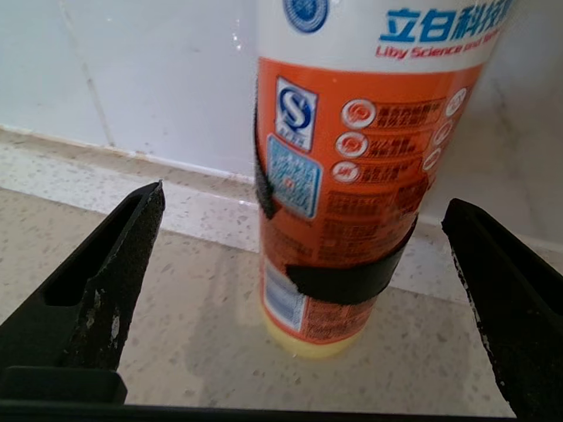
Find how much deeper the surface at (348, 327) is than the surface at (389, 112) in this image. Use centimeters. Just the number.

7.2

Report the depth value at the surface at (348, 405). Use centimeters. Just the number.

16.8

Next, the distance between the surface at (333, 374) and the orange detergent bottle located at (355, 176). Use centimeters. Just the number.

12.2

Let me know the depth of the surface at (505, 108). Use centimeters. Just the number.

14.2

Does the orange detergent bottle located at (355, 176) appear closer to the camera than the surface at (219, 63) in this picture?

yep

How far into the scene is the surface at (315, 241), counting from the camera in centimeters? Just the number.

10.8

